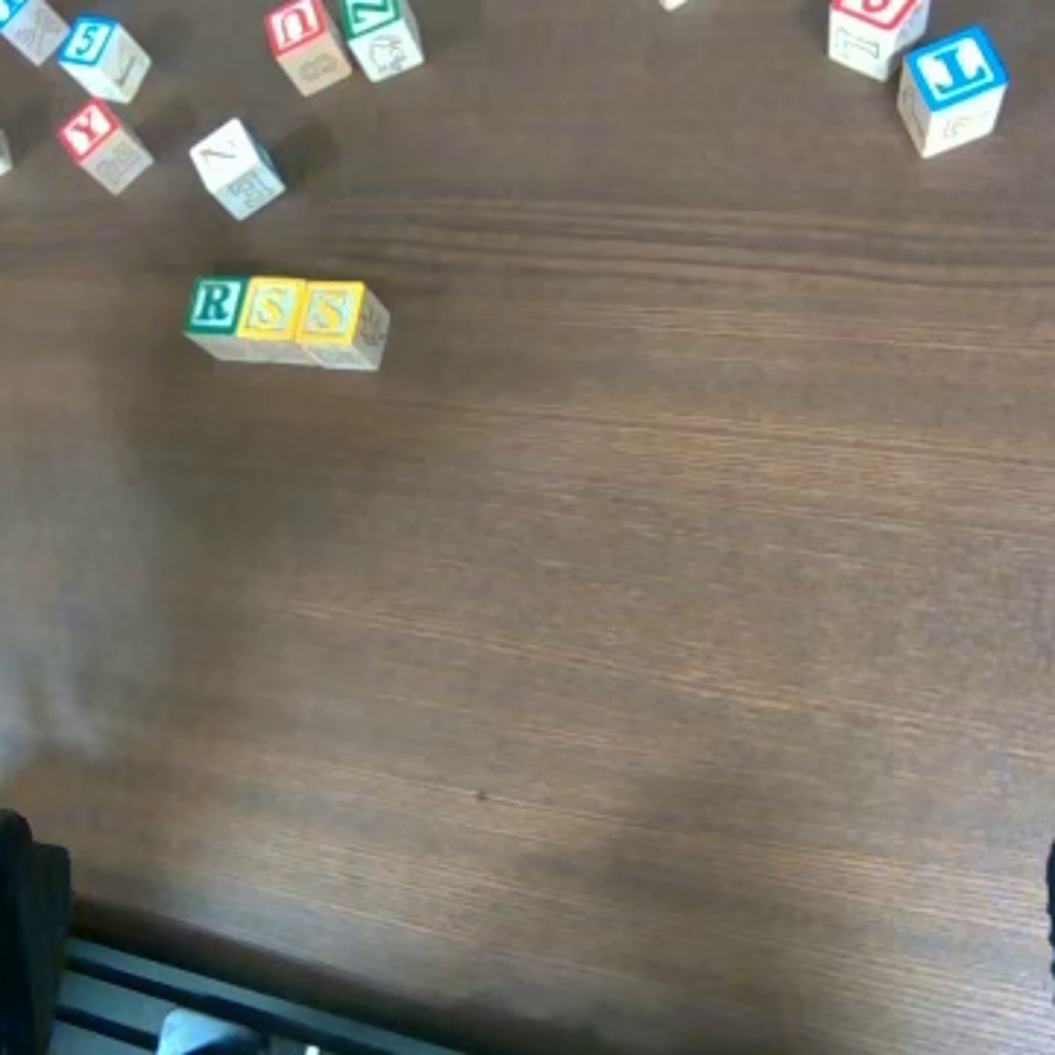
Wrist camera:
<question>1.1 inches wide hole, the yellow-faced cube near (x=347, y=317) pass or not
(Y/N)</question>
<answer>N</answer>
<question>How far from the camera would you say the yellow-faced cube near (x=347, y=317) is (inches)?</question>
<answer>~16.8 inches</answer>
